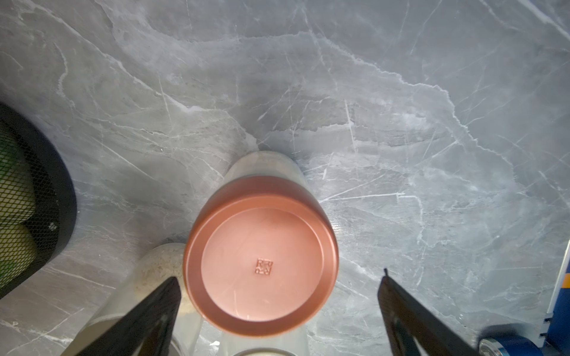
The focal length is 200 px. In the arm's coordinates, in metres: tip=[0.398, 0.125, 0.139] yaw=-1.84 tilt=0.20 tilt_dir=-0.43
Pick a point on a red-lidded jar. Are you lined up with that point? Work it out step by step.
Red-lidded jar: at (261, 262)
Spot straight below the gripper: (279, 268)
Gap right in the picture ~ -0.009 m
Gap up in the picture ~ 0.004 m
Picture right, in the arm's axes = (cos(yaw), sin(yaw)) = (cos(-1.84), sin(-1.84)) = (-0.266, -0.964)
Picture up, in the arm's axes = (-sin(yaw), cos(yaw)) = (0.964, -0.266)
Move = gap right * picture right + gap up * picture up = -0.009 * (-0.266, -0.964) + 0.004 * (0.964, -0.266) = (0.006, 0.008) m
New position = tip + move = (0.398, 0.125) + (0.006, 0.008) = (0.404, 0.133) m
Distance to move = sqrt(0.006**2 + 0.008**2) = 0.010 m
Lined up (within 0.02 m)? 0.010 < 0.02, so yes
